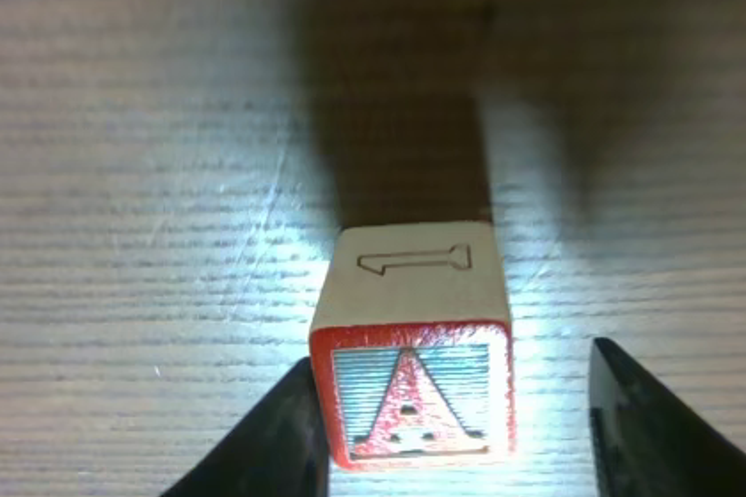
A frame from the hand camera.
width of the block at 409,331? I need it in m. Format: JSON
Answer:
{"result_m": 0.029}
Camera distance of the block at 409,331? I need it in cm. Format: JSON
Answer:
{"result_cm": 8.3}
